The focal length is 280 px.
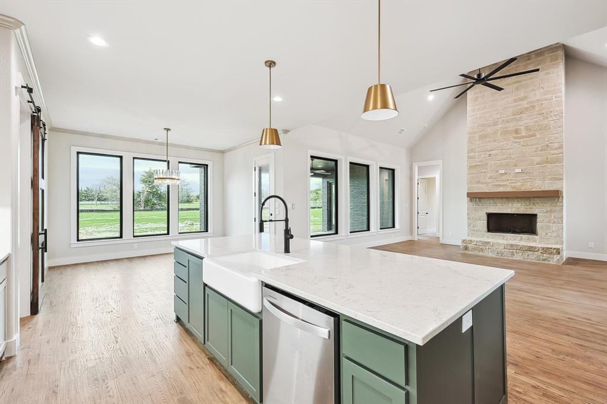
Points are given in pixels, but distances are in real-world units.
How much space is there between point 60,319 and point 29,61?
2626 mm

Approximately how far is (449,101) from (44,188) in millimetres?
8670

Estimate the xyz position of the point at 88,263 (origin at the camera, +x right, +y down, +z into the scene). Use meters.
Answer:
(-4.28, 1.22, 5.67)

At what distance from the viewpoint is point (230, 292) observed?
1790 millimetres

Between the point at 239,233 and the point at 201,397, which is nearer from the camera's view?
the point at 201,397

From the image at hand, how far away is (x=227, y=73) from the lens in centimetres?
314

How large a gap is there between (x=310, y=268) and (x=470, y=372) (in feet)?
2.94

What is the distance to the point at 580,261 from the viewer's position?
5.63 meters

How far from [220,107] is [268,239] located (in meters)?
2.39

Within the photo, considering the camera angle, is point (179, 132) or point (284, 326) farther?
point (179, 132)

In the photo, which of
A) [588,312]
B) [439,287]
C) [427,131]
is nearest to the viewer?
[439,287]

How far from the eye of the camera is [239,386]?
1936mm

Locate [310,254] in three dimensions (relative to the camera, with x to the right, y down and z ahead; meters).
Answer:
(0.06, 0.39, 2.13)

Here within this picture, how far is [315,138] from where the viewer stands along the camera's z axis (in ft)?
20.4

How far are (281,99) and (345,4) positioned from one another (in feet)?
6.53

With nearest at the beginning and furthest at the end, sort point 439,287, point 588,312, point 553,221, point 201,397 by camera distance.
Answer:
point 439,287, point 201,397, point 588,312, point 553,221

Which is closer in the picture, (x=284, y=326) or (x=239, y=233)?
(x=284, y=326)

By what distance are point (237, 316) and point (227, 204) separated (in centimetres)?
597

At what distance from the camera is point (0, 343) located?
2.15 meters

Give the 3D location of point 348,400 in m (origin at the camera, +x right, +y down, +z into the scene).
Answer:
(0.18, 0.78, 1.12)

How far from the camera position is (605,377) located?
1.99 metres

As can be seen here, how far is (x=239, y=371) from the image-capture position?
1.80m

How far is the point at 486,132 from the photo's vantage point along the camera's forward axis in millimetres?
6566
